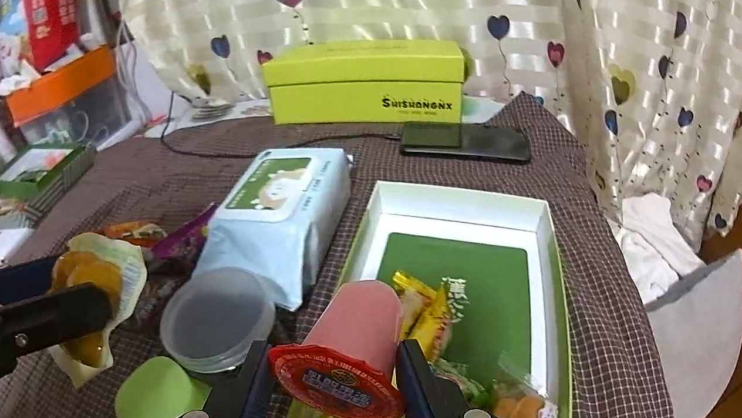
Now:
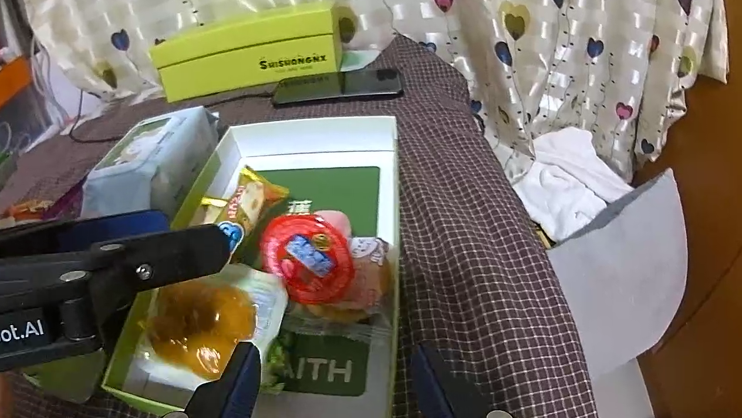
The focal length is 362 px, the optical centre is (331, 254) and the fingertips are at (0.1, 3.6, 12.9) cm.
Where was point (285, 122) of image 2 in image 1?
[436, 187]
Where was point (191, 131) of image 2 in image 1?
[336, 180]
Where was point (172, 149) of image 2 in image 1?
[321, 201]
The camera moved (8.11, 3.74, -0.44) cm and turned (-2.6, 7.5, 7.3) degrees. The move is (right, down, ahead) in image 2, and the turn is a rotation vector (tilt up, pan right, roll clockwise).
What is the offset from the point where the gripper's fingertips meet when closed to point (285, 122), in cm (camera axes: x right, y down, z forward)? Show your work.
Same point in image 1: (436, 187)
Lens distortion: too large to triangulate
Depth ≈ 29.1 cm
Right of the camera ≈ -4.0 cm
Down from the camera ≈ -11.2 cm
From the fingertips = (right, down, depth) - fingertips = (-4.0, -11.2, 29.1) - (0.1, 3.6, 12.9) = (-4.1, -14.8, 16.2) cm
Would closing now pinch that exact spot? no
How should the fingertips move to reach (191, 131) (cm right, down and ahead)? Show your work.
Same point in image 1: (336, 180)
Lens distortion: too large to triangulate
Depth ≈ 28.9 cm
Right of the camera ≈ -12.4 cm
Down from the camera ≈ -10.9 cm
From the fingertips = (right, down, depth) - fingertips = (-12.4, -10.9, 28.9) - (0.1, 3.6, 12.9) = (-12.5, -14.5, 16.0) cm
Would closing now pinch that exact spot? no
